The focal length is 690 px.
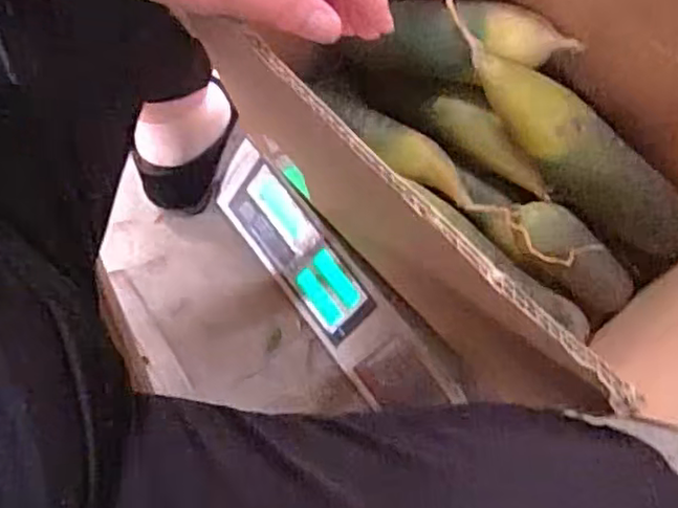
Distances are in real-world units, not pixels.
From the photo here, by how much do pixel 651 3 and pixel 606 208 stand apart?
5.65 inches

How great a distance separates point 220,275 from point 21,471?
1.371 ft

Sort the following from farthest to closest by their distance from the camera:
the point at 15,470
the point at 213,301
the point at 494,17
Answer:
the point at 213,301 > the point at 494,17 > the point at 15,470

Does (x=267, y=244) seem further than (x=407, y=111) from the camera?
Yes

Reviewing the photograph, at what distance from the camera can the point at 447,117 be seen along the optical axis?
1.679 ft

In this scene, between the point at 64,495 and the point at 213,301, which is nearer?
the point at 64,495

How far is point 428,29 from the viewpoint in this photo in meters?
0.487

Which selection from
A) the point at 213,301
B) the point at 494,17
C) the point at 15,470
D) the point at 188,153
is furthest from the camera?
the point at 213,301

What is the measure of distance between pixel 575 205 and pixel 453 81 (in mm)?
130

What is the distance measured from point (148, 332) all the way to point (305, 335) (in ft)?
0.510

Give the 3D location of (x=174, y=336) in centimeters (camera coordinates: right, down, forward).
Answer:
(-16.4, 8.3, 71.2)

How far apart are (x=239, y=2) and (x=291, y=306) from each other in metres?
0.429

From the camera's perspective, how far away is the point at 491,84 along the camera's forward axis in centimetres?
46.0

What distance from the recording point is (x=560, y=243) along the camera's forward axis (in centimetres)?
48.5

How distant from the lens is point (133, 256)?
726 mm

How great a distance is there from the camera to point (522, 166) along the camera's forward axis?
0.502 meters

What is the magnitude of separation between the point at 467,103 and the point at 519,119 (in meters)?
0.055

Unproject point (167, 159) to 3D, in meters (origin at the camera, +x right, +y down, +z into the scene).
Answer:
(-0.155, -0.086, 0.645)

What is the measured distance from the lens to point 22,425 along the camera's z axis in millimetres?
314

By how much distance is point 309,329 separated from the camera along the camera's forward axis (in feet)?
2.268

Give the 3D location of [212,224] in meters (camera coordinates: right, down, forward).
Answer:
(-0.130, -0.030, 0.726)

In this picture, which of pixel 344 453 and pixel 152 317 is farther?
pixel 152 317

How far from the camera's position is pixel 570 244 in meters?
0.482
